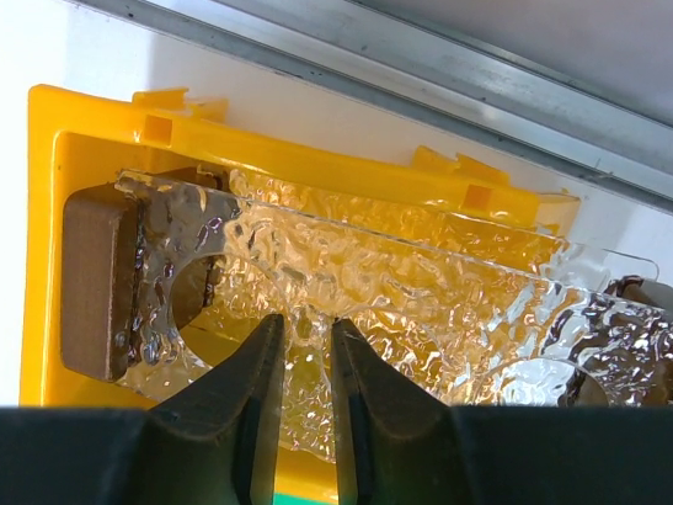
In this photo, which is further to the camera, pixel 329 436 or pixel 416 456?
pixel 329 436

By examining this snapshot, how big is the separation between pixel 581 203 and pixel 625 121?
0.230 feet

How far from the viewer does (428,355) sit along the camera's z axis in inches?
5.60

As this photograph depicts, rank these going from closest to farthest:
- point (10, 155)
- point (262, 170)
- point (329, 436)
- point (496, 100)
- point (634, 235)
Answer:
point (262, 170), point (329, 436), point (10, 155), point (634, 235), point (496, 100)

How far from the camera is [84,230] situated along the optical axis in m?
0.132

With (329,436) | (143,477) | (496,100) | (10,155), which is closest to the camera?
(143,477)

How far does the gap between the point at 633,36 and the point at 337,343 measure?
0.680 ft

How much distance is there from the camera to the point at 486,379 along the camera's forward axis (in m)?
0.145

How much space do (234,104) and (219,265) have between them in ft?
0.282

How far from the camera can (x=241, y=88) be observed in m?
0.198

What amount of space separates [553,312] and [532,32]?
156mm

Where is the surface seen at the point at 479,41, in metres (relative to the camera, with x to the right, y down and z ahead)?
(0.070, -0.104, 0.244)

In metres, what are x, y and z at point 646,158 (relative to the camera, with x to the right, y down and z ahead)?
(0.162, -0.049, 0.259)

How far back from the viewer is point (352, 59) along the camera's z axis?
213 millimetres

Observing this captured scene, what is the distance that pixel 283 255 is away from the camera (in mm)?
136

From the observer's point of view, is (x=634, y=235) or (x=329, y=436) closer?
(x=329, y=436)

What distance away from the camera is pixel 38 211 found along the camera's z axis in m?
0.133

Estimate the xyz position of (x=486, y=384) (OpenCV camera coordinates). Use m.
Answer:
(0.045, 0.040, 0.145)

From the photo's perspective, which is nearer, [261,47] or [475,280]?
[475,280]

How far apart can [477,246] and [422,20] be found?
128mm

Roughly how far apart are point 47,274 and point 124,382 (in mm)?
41

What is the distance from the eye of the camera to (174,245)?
137 millimetres

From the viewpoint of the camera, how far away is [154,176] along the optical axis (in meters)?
0.136
